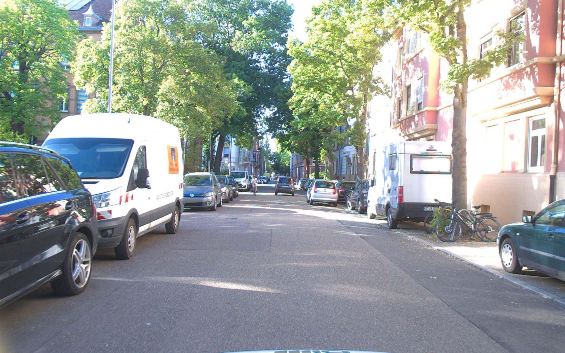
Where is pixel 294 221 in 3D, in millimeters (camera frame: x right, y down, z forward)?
(234, 1534, 15956)

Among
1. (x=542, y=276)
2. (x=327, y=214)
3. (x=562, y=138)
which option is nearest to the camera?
(x=542, y=276)

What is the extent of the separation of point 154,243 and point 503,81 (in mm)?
12479

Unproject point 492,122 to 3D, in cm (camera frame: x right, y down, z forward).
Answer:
(773, -182, 1791)

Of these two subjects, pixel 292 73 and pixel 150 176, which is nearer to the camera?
pixel 150 176

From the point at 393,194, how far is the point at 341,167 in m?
41.7

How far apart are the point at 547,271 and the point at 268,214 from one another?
12.0 m

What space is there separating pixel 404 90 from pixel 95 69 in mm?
17308

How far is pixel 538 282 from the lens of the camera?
310 inches

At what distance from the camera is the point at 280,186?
1511 inches

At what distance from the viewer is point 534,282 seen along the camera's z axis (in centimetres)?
792

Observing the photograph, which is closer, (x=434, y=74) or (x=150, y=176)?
(x=150, y=176)

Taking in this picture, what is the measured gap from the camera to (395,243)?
39.3ft

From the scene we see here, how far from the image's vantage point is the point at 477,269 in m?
9.03

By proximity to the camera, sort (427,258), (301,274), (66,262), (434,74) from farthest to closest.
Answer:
(434,74)
(427,258)
(301,274)
(66,262)

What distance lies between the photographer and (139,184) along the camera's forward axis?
8548 millimetres

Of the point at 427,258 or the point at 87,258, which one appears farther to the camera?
the point at 427,258

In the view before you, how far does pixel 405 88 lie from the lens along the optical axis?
28.1 meters

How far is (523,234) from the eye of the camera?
8.29 m

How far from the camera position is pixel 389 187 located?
54.0ft

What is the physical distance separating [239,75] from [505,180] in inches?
1589

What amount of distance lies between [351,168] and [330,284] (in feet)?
141

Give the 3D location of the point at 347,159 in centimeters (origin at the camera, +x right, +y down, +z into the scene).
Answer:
(670, -151, 5310)
